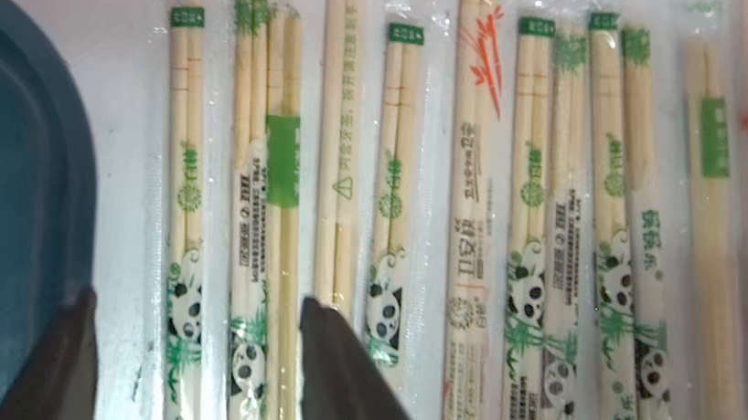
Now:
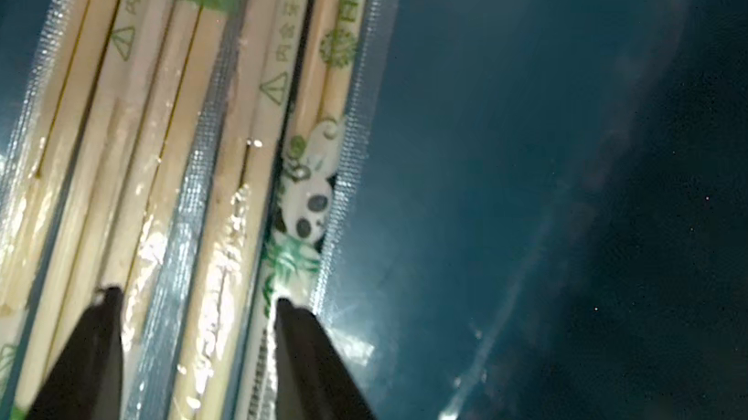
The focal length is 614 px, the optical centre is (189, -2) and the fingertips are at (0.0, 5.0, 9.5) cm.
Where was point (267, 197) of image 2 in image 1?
out of view
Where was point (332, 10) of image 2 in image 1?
out of view
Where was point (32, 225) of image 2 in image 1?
out of view
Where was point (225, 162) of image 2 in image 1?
out of view
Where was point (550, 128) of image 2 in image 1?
[8, 232]
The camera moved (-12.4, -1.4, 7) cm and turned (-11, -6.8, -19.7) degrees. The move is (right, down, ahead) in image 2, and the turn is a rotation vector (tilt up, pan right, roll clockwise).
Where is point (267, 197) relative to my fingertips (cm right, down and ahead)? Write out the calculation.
Same point in image 1: out of view, so can't triangulate
Depth ≈ 12.5 cm
Right of the camera ≈ 1.6 cm
Down from the camera ≈ 3.8 cm
From the fingertips = (right, down, depth) - fingertips = (1.6, 3.8, 12.5) - (0.0, 5.0, 9.5) = (1.6, -1.2, 3.0) cm
Would closing now pinch that exact spot? no
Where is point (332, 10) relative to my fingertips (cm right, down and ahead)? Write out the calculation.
Same point in image 1: out of view, so can't triangulate
Depth ≈ 12.2 cm
Right of the camera = (x - centre x) * depth / focal length = (332 - 189) * 12.2 / 614 = 2.8 cm
Down from the camera = (y - centre y) * depth / focal length = (10 - (-2)) * 12.2 / 614 = 0.2 cm
From the fingertips = (right, down, depth) - fingertips = (2.8, 0.2, 12.2) - (0.0, 5.0, 9.5) = (2.8, -4.8, 2.7) cm
Would closing now pinch that exact spot? no
